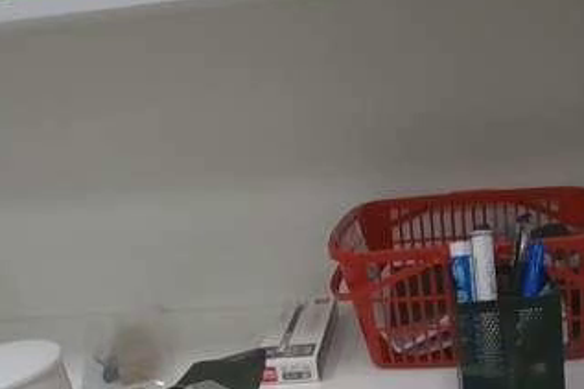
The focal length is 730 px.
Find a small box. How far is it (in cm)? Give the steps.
Position in the image: (295, 347)
Edge pixels: (264, 340), (328, 340)
Apparent size = 328 - 264 = 64 px
True size ~ 6.2 cm
Depth = focal length * true size / apparent size = 730 * 6.2 / 64 = 70.7 cm
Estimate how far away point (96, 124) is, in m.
0.783
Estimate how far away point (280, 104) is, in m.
0.755
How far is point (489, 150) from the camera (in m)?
0.743
